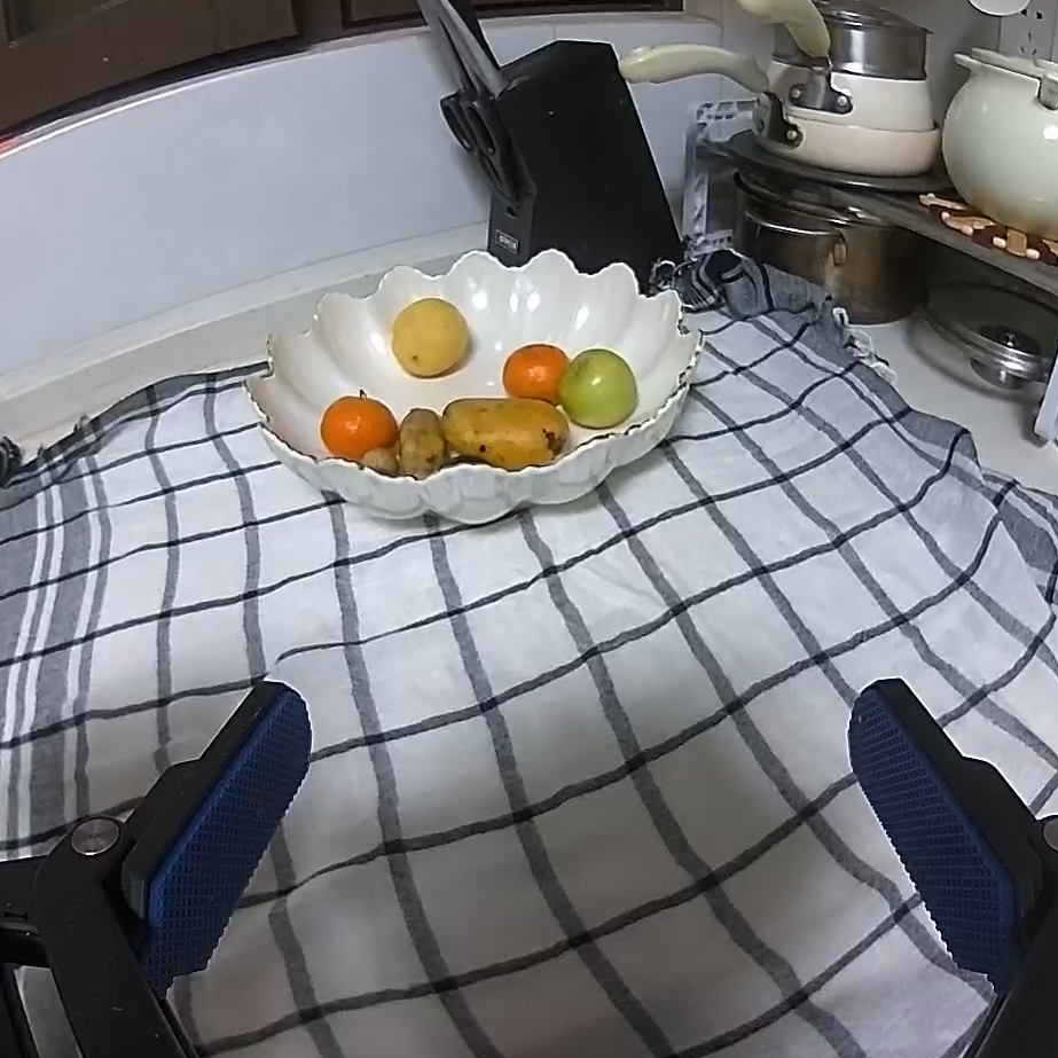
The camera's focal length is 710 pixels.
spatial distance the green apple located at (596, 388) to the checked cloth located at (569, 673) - 18.5 centimeters
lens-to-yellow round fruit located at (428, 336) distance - 48.6 centimeters
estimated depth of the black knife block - 51.0 centimeters
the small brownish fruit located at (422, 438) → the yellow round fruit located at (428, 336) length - 11.0 centimeters
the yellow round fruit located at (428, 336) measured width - 5.8 centimeters
